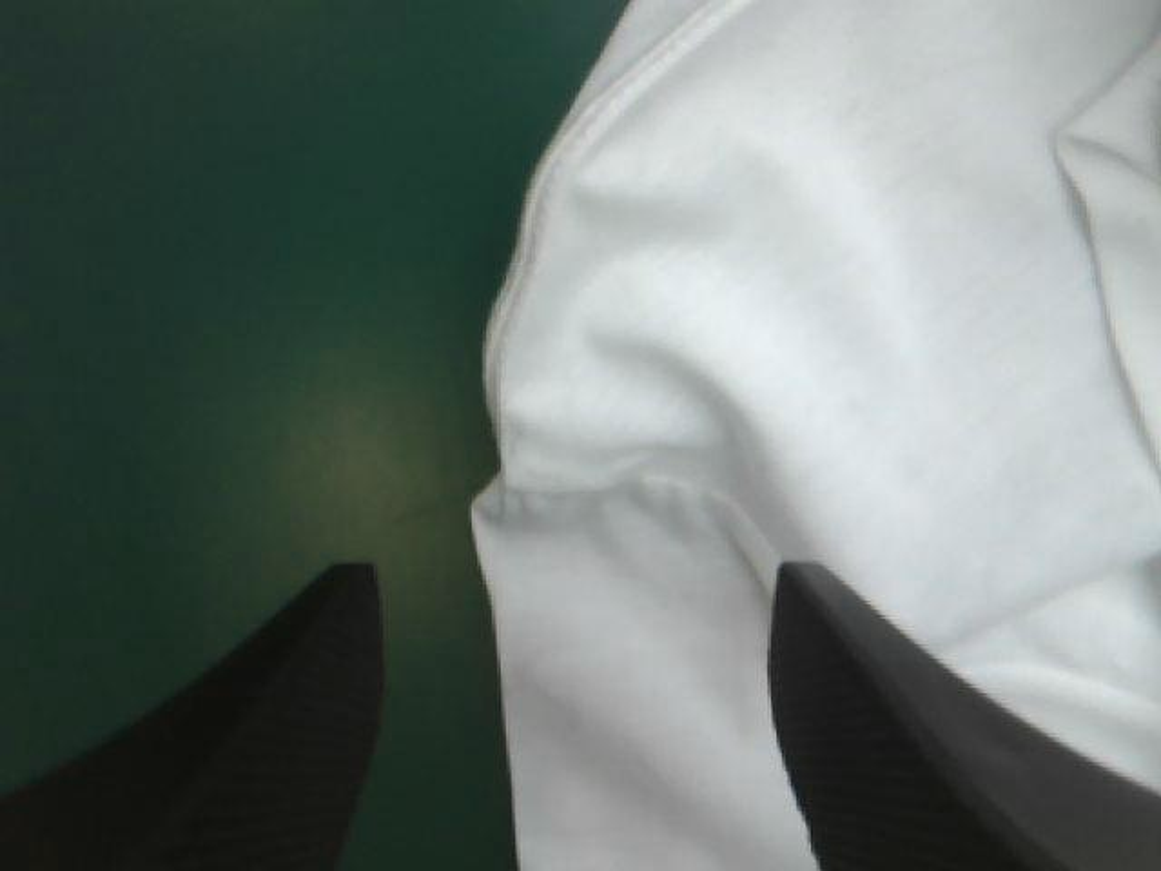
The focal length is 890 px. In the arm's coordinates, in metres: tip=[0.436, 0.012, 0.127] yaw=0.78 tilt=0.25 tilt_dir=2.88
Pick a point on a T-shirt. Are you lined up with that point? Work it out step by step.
T-shirt: at (817, 363)
Going straight down, the gripper lands at: (614, 515)
Gap right in the image ≈ 0.037 m
Gap up in the image ≈ 0.028 m
Image right, in the arm's axes = (cos(yaw), sin(yaw)) = (cos(0.78), sin(0.78)) = (0.711, 0.703)
Image up, in the arm's axes = (-sin(yaw), cos(yaw)) = (-0.703, 0.711)
Move = gap right × image right + gap up × image up = 0.037 × (0.711, 0.703) + 0.028 × (-0.703, 0.711) = (0.007, 0.046) m
Target = tip + move = (0.436, 0.012) + (0.007, 0.046) = (0.443, 0.058) m
Length of the move = √(0.007² + 0.046²) = 0.047 m
Lined up (within 0.02 m)? 0.047 ≥ 0.02, so no
